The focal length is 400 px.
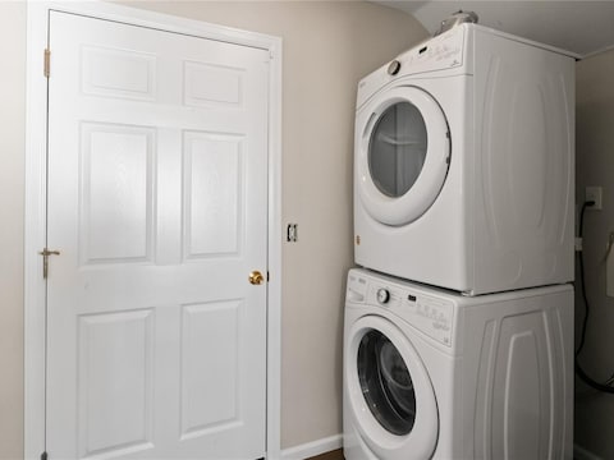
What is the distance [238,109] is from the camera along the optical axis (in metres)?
1.75

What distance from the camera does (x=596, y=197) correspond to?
75.0 inches

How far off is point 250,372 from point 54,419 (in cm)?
76

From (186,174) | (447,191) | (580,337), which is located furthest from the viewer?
(580,337)

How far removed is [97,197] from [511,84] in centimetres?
153

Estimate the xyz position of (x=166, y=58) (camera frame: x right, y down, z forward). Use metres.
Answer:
(-0.56, -0.69, 1.61)

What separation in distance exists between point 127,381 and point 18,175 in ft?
2.84

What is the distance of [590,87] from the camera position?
6.45 ft

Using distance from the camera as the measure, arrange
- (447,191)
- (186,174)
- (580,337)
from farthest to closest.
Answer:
1. (580,337)
2. (186,174)
3. (447,191)

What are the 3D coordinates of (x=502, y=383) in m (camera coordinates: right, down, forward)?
(0.65, 0.52, 1.36)

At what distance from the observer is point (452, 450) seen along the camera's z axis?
1.27 meters

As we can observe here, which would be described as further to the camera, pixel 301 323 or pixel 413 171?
pixel 301 323

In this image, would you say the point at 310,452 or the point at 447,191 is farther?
the point at 310,452

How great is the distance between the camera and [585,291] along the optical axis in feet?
6.45

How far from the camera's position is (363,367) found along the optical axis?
5.77ft

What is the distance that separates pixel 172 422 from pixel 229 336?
1.34ft

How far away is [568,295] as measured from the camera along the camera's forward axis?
5.01ft

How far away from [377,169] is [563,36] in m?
1.12

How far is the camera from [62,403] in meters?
1.48

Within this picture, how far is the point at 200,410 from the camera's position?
172 centimetres

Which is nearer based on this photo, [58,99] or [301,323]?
[58,99]

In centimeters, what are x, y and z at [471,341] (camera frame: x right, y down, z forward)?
(52, 36, 130)

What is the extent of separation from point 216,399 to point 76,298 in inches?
28.2
